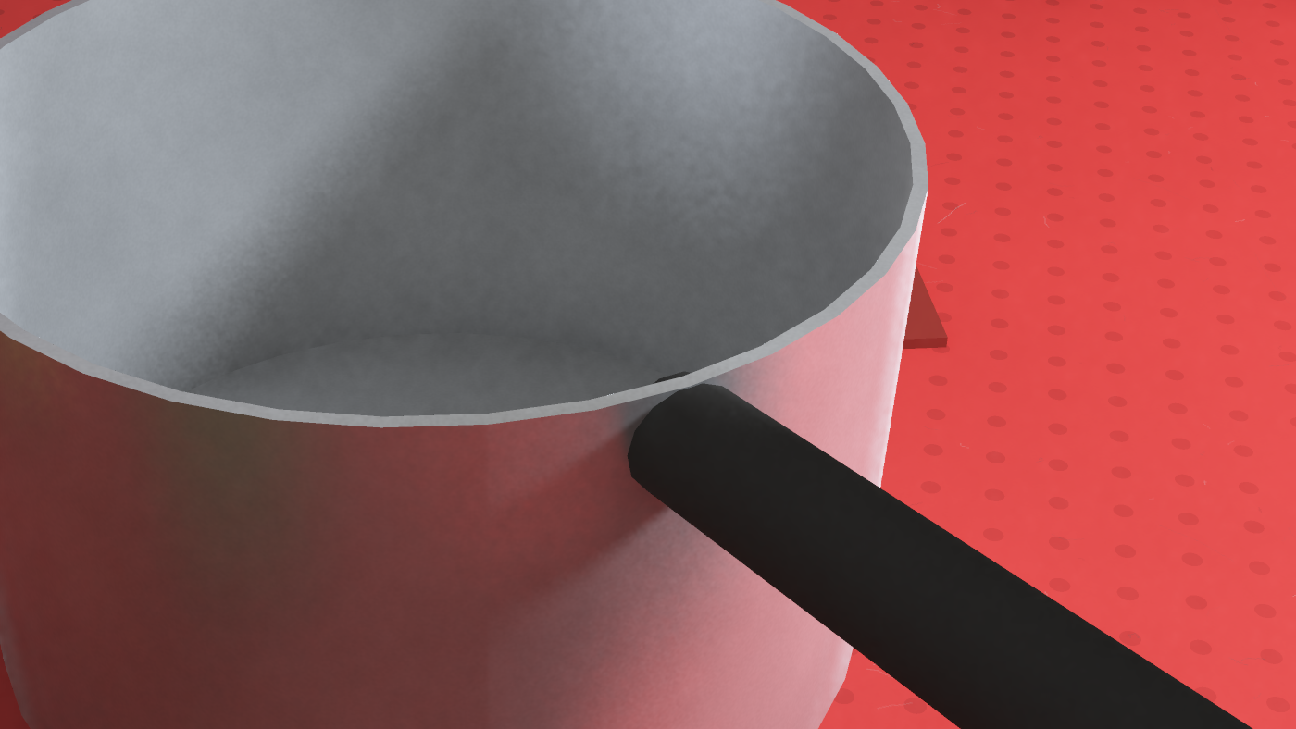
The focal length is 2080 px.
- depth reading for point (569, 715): 37.9 centimetres
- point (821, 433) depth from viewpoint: 37.9 centimetres
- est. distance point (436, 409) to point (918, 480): 12.2 centimetres
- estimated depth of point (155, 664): 37.8 centimetres
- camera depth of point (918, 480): 51.6 centimetres
